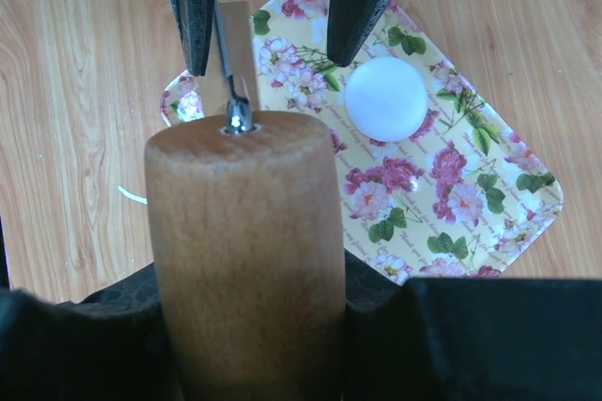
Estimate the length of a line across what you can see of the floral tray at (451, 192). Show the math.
Actual size ≈ 29.7 cm
Edge pixels: (263, 7), (503, 269)
Size in the image = √((503 − 263)² + (269 − 7)²) = 355 px
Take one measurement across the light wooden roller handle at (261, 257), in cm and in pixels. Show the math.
Actual size ≈ 3.6 cm
Edge pixels: (156, 267), (343, 251)
Size in the image = √((343 − 156)² + (267 − 251)²) = 188 px
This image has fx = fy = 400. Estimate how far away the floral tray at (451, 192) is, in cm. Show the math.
Depth = focal length × actual size ÷ size in the image = 400 × 29.7 ÷ 355 = 33.5 cm
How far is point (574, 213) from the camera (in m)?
0.349
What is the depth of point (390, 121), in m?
0.318
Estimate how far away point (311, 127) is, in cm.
7.7
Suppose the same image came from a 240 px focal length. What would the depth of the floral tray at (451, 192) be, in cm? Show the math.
Depth = focal length × actual size ÷ size in the image = 240 × 29.7 ÷ 355 = 20.1 cm
